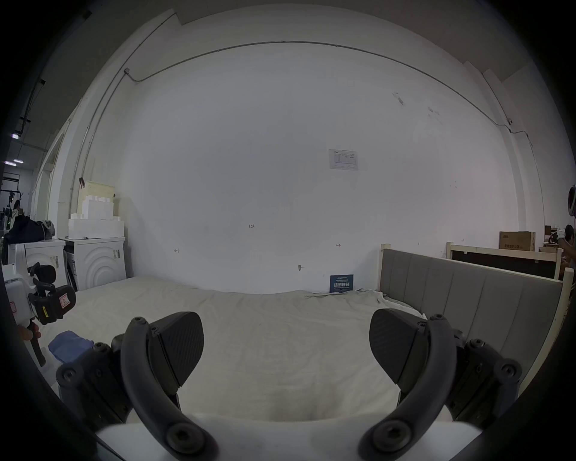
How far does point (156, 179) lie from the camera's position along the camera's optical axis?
3.916 ft

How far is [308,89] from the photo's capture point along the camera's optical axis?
116.8cm

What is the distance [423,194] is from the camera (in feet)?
3.783

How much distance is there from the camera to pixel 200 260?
1.182 meters

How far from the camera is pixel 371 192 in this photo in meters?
1.170

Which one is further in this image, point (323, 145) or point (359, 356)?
point (323, 145)

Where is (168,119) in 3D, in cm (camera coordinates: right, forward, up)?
(-121.4, 119.1, 113.0)

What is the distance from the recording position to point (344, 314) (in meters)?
0.749

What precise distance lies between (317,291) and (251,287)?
18.78 inches

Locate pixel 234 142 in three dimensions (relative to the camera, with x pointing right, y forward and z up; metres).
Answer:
(-0.426, 1.184, 0.698)

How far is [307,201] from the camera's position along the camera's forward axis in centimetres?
117.9

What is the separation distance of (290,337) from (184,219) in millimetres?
1147

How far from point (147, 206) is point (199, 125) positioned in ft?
2.844

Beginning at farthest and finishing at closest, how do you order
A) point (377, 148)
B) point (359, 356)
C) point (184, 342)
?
point (377, 148) > point (359, 356) > point (184, 342)

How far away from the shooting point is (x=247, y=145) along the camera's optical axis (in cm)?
118.3

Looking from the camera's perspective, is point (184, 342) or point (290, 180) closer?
point (184, 342)

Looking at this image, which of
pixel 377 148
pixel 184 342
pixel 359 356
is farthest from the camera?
pixel 377 148

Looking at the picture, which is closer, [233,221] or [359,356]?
[359,356]

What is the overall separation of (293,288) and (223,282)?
521 millimetres

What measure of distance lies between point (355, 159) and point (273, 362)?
4.384 feet

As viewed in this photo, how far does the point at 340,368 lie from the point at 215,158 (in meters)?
1.464

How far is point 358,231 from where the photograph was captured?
117.3 centimetres

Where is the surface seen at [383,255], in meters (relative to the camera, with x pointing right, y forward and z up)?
(0.661, 1.062, -0.169)
